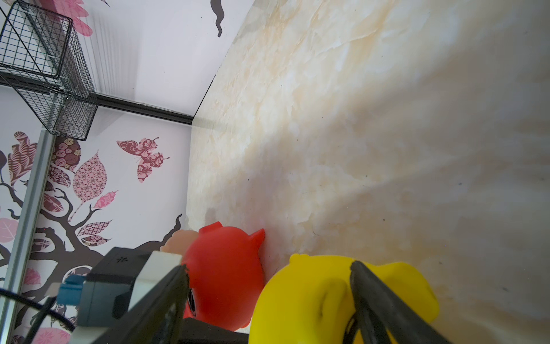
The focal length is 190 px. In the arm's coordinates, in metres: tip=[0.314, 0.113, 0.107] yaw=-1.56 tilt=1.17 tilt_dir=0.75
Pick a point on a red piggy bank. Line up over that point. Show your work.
Red piggy bank: at (220, 258)
Where the gripper would land: (378, 259)
Error right in the picture ≈ -0.144 m
Error up in the picture ≈ -0.011 m
Picture right, in the arm's axes = (cos(yaw), sin(yaw)) = (cos(-1.56), sin(-1.56)) = (0.011, -1.000)
Picture up, in the arm's axes = (-sin(yaw), cos(yaw)) = (1.000, 0.011)
Move = error right × picture right + error up × picture up = -0.144 × (0.011, -1.000) + (-0.011) × (1.000, 0.011) = (-0.013, 0.144) m
New position = tip + move = (0.314, 0.113) + (-0.013, 0.144) = (0.301, 0.257) m
Length of the move = √((-0.013)² + 0.144²) = 0.145 m
Lined up already (within 0.02 m)? 0.145 ≥ 0.02, so no
